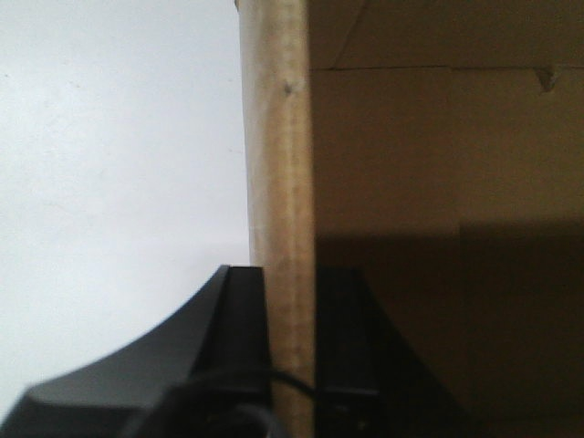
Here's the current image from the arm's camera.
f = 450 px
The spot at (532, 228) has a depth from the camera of 13 inches.
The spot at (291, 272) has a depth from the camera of 3 inches.
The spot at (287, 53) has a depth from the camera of 3 inches.
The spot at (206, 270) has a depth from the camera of 15 inches.
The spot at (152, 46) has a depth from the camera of 16 inches.
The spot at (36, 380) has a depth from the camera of 14 inches.
